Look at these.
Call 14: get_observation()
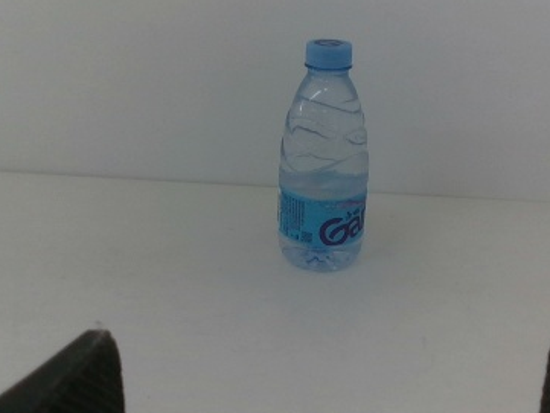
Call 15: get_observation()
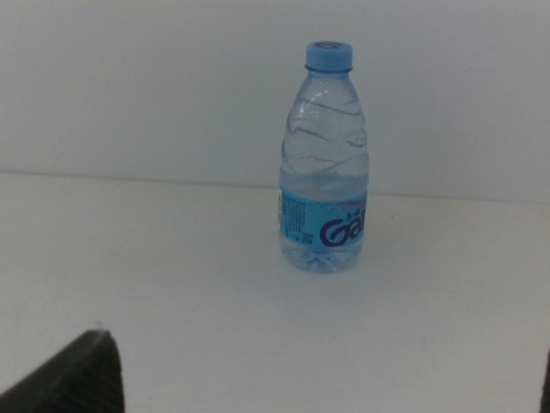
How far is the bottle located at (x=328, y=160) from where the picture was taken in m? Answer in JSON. {"value_m": 0.482}
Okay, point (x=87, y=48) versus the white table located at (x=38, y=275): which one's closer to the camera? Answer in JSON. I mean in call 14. {"value": "white table located at (x=38, y=275)"}
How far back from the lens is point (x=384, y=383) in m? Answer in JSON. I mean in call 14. {"value_m": 0.402}
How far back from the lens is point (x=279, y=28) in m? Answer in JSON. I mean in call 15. {"value_m": 0.589}
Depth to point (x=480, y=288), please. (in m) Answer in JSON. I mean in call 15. {"value_m": 0.503}
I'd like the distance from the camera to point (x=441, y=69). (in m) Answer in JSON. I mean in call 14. {"value_m": 0.594}
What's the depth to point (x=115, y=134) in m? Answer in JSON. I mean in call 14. {"value_m": 0.643}
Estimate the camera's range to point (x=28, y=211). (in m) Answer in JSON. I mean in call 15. {"value_m": 0.597}
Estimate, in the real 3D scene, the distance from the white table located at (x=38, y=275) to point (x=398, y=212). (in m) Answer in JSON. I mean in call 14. {"value_m": 0.306}
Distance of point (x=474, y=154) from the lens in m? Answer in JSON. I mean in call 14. {"value_m": 0.626}
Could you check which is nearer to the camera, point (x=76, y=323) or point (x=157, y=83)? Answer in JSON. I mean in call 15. {"value": "point (x=76, y=323)"}
